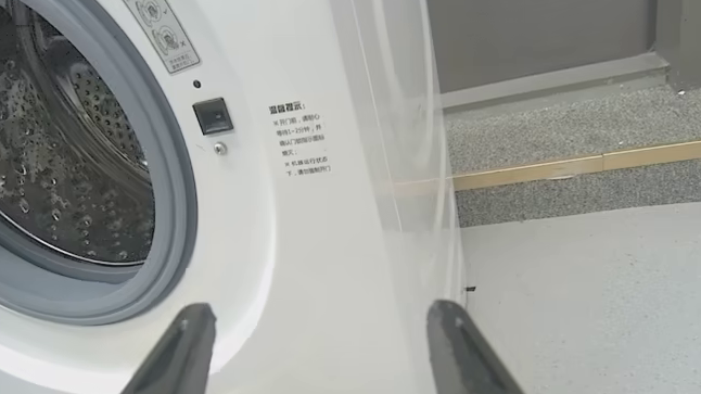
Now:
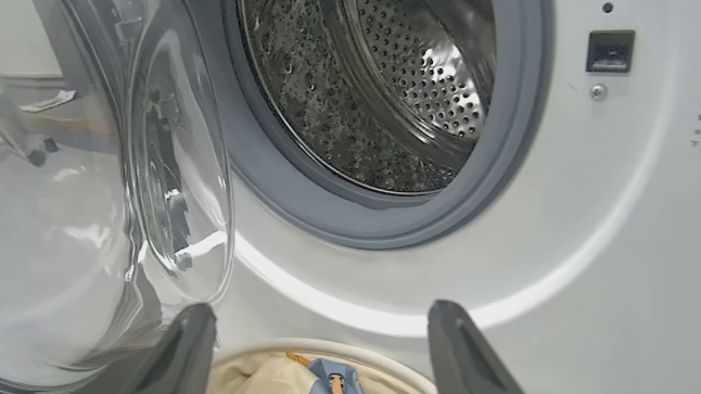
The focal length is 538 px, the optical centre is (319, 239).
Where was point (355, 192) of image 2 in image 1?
[101, 272]
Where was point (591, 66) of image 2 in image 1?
[206, 130]
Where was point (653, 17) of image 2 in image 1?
[230, 85]
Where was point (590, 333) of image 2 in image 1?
[296, 338]
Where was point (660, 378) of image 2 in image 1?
[356, 356]
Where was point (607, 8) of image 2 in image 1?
[196, 84]
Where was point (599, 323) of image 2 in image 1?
[297, 328]
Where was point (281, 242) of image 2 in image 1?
[36, 341]
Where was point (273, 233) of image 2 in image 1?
[26, 335]
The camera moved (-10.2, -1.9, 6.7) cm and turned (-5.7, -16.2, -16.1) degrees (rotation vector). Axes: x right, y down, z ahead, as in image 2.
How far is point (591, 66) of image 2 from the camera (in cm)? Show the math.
Match in image 1: (206, 130)
Lens distortion: small
With the camera's turn undone = (206, 130) rotated by (5.7, 16.2, 16.1) degrees = (400, 68)
Shift in x = 400 - 591 = -191 px
Pixels from centre = 400 - 319 = 81 px
Depth = (focal length × move right - pixels from centre × move ahead) / shift = (538 × (-10.2) - 81 × 6.7) / (-191) = (-5487.6 - 542.7) / (-191) = -6030.3 / (-191) = 31.6 cm
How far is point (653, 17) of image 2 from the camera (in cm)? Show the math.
Match in image 1: (230, 85)
Lens distortion: too large to triangulate
Depth by eye ≈ 27.9 cm
